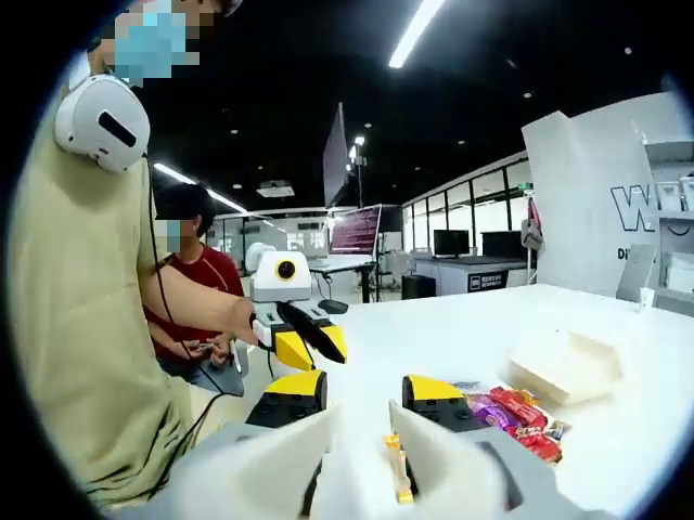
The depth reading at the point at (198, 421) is 0.7 ft.
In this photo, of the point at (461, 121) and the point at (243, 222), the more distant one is the point at (243, 222).
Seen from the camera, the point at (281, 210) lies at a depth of 15.3 ft.
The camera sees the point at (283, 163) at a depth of 12.0 ft.
